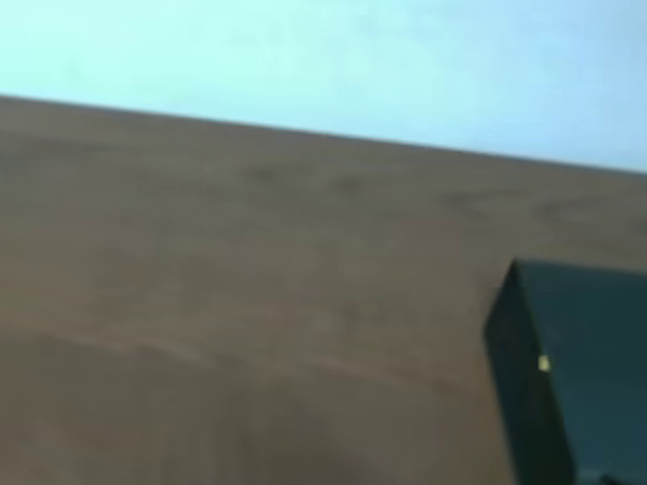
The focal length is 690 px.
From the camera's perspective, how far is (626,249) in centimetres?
68.5

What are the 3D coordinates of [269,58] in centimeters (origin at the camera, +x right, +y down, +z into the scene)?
(-6.1, -20.1, 76.0)

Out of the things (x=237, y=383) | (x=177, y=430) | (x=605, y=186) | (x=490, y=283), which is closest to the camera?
(x=177, y=430)

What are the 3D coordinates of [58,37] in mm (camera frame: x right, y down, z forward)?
(-294, -228, 747)

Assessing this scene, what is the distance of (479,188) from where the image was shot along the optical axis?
73.5cm

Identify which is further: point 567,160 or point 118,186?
point 567,160

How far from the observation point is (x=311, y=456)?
45.9 cm

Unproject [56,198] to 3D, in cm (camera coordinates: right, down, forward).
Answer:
(-25.2, -4.1, 63.3)

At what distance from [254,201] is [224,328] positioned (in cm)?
17.2

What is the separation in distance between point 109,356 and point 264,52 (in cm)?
39.9

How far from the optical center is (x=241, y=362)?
1.679 feet

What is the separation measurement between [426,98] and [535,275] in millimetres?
336

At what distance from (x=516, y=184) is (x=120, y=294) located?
431 millimetres

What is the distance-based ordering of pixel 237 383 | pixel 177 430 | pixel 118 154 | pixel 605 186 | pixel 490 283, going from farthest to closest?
1. pixel 605 186
2. pixel 118 154
3. pixel 490 283
4. pixel 237 383
5. pixel 177 430

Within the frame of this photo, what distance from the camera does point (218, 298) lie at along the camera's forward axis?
560mm

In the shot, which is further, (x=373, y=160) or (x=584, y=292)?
(x=373, y=160)

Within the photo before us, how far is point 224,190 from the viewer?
2.218 ft

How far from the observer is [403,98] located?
0.785 metres

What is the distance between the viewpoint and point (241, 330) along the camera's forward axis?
1.760ft

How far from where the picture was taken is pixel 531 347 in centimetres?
46.8

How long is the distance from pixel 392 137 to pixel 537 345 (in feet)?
1.327

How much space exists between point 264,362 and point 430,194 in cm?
28.5

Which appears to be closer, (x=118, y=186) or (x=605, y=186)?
(x=118, y=186)
